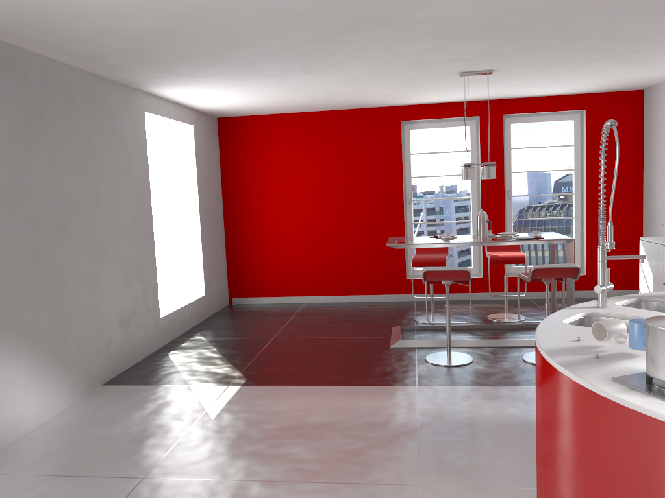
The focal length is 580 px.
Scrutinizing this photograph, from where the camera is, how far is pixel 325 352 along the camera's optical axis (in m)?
5.48

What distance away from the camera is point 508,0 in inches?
134

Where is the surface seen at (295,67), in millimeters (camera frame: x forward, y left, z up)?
(4972, 322, 1567)

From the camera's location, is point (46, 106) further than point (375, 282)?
No

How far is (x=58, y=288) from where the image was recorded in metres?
4.26

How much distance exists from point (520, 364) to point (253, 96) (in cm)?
389

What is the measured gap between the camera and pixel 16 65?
3.89 m

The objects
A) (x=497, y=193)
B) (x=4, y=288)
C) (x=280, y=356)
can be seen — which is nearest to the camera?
(x=4, y=288)

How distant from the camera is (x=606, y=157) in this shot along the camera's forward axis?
7.26 m

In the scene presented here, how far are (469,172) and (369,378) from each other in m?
2.21

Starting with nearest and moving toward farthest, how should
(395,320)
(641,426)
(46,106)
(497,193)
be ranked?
(641,426) → (46,106) → (395,320) → (497,193)

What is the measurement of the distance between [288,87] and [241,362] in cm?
278

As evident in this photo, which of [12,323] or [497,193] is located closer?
[12,323]

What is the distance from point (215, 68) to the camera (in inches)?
191

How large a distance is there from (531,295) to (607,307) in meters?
4.83

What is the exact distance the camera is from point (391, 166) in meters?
7.64

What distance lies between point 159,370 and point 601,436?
163 inches

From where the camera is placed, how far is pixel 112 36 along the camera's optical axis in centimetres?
378

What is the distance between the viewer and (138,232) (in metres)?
5.52

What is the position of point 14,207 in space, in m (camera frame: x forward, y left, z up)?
(3.82, 2.11, 0.28)

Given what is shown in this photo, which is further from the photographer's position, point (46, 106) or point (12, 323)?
point (46, 106)

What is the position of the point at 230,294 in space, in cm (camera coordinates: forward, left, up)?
(813, 143, -65)

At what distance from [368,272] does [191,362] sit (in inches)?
124
